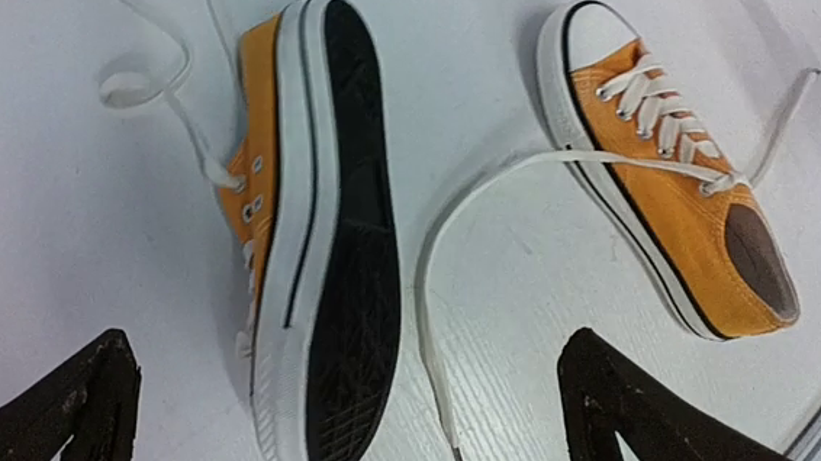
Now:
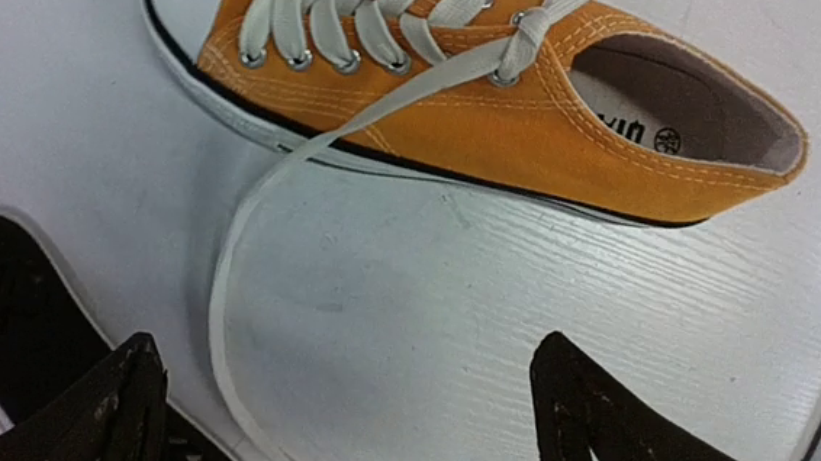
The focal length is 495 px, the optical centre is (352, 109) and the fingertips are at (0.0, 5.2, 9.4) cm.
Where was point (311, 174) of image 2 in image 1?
[562, 172]
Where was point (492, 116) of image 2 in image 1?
[682, 204]
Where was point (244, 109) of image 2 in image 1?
[577, 113]
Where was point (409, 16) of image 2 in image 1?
[688, 136]
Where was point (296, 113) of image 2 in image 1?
[600, 135]
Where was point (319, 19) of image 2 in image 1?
[648, 105]
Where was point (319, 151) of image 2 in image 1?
[591, 161]
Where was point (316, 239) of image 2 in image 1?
[542, 207]
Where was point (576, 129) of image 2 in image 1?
[711, 237]
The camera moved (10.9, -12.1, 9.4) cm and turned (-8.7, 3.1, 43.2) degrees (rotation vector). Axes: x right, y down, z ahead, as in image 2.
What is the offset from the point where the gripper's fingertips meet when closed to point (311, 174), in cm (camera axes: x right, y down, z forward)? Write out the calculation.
Same point in image 1: (562, 172)
Lens distortion: small
With the camera's turn undone = (562, 172) rotated by (8.7, -3.1, -43.2) degrees = (496, -47)
Disparity in y = -47 - 174 = -221 px
Pixels from centre = -47 - 109 = -156 px
Depth = (focal length * move down - pixels from centre * move ahead) / disparity = (495 * (-12.1) - (-156) * 9.4) / (-221) = (-5989.5 - (-1466.4)) / (-221) = -4523.1 / (-221) = 20.5 cm
Right of the camera = (x - centre x) * depth / focal length = (311 - 352) * 20.5 / 495 = -1.7 cm
Down from the camera = (y - centre y) * depth / focal length = (174 - 109) * 20.5 / 495 = 2.7 cm
Offset = (right, down, depth) - fingertips = (-1.7, 2.7, 20.5) - (0.0, 5.2, 9.4) = (-1.7, -2.5, 11.1) cm
Would the fingertips close on that exact spot? no
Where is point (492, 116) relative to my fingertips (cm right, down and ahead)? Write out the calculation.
Same point in image 1: (682, 204)
Lens distortion: too large to triangulate
Depth by eye: about 14.9 cm
Right of the camera = (x - centre x) * depth / focal length = (492 - 352) * 14.9 / 495 = 4.2 cm
Down from the camera = (y - centre y) * depth / focal length = (116 - 109) * 14.9 / 495 = 0.2 cm
Offset = (right, down, depth) - fingertips = (4.2, 0.2, 14.9) - (0.0, 5.2, 9.4) = (4.2, -5.0, 5.5) cm
Would the fingertips close on that exact spot? no
